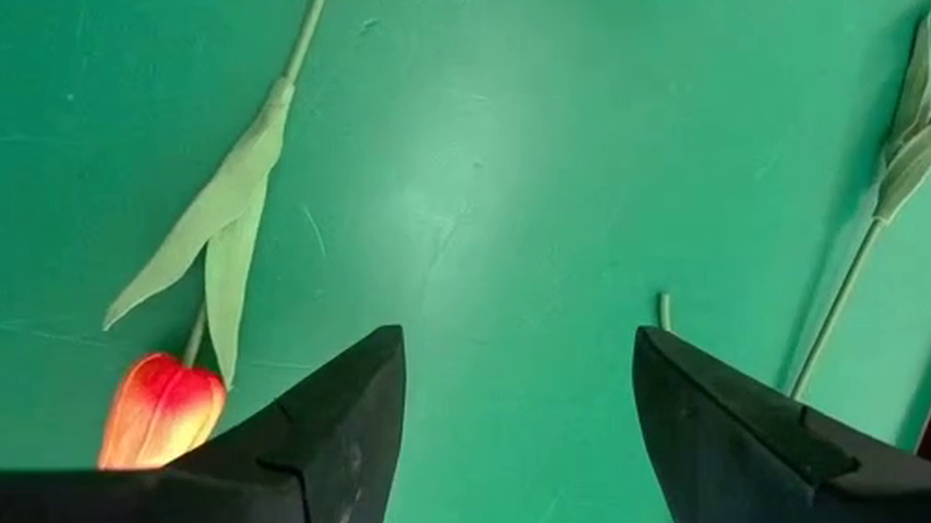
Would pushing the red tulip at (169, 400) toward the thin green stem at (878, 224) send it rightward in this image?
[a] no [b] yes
b
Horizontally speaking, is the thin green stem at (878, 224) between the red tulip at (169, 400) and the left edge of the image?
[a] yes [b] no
b
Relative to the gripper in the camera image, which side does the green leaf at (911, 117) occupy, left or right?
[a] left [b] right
b
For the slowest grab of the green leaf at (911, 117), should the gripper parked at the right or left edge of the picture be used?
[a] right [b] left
b
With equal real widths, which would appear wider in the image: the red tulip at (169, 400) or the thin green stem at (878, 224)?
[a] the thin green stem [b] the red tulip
b
